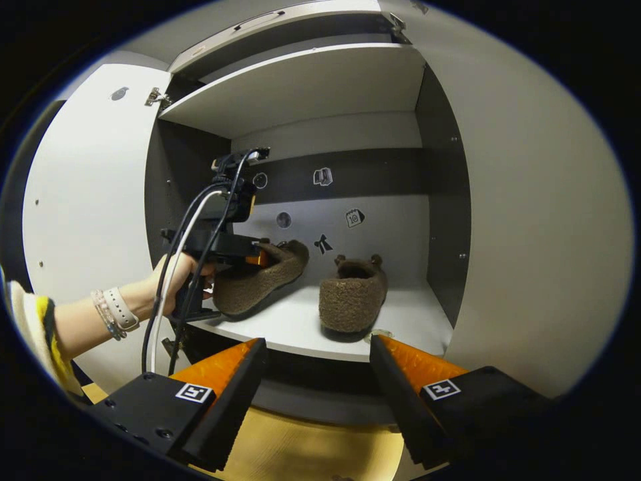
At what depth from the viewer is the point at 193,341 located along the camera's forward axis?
359 millimetres

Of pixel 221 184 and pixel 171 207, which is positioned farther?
pixel 171 207

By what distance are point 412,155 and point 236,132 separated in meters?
0.45

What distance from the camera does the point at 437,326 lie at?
0.793ft

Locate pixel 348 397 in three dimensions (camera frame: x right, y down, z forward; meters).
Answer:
(0.054, 0.327, 0.288)

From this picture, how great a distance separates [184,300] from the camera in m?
0.22

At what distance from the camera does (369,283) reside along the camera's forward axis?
24.7 centimetres

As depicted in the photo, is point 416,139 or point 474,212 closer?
point 474,212

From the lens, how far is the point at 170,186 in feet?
1.12

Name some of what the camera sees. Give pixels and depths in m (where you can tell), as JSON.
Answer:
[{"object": "resting slipper", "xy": [352, 301], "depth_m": 0.225}, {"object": "yellowish floor", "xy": [307, 455]}, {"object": "shelf", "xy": [294, 320], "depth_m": 0.298}]

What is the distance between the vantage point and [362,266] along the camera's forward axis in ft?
1.05

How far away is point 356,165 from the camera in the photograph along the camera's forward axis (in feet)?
1.43

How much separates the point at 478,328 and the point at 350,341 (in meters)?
0.16

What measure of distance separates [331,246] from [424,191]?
251 mm

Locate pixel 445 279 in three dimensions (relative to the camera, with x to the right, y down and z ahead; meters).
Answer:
(0.195, 0.068, 0.286)

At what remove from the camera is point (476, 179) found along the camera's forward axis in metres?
0.14

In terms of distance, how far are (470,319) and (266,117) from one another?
0.56 metres

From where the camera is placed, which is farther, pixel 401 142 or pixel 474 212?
pixel 401 142
